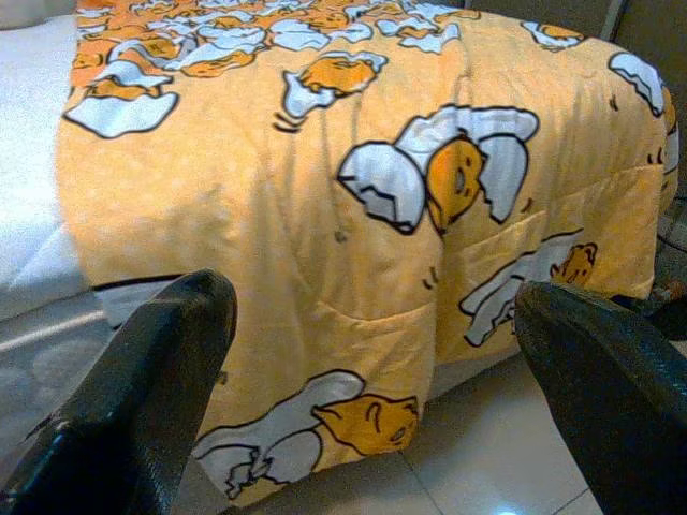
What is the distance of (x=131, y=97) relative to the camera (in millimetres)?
563

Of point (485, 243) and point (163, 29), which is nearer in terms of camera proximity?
point (485, 243)

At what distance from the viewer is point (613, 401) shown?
7.0 cm

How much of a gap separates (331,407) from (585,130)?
532 mm

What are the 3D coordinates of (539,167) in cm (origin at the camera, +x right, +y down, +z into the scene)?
(26.2, -11.5, 59.4)

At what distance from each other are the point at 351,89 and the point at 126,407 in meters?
0.549

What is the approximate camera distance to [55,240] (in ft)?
1.337

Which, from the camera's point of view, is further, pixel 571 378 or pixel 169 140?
pixel 169 140

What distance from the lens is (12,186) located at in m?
0.440

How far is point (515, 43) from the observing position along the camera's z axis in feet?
2.449

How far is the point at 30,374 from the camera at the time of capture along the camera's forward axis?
1.387ft

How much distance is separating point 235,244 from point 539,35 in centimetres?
67.2

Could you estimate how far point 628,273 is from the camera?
766 mm

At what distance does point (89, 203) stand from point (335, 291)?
10.50 inches

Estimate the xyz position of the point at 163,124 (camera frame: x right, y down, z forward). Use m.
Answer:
(-0.210, -0.147, 0.501)

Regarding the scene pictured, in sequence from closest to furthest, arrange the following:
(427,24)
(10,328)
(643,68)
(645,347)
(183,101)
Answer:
(645,347) < (10,328) < (183,101) < (643,68) < (427,24)

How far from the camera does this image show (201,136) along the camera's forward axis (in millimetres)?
471

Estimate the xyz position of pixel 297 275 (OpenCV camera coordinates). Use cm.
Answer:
(-5.2, 2.4, 47.1)

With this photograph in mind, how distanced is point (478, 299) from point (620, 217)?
1.082 feet

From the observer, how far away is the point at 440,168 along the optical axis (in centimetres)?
50.6

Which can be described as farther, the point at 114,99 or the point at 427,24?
the point at 427,24

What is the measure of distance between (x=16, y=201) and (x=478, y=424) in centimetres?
81.1

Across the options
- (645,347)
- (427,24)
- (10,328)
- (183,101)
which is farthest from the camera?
(427,24)
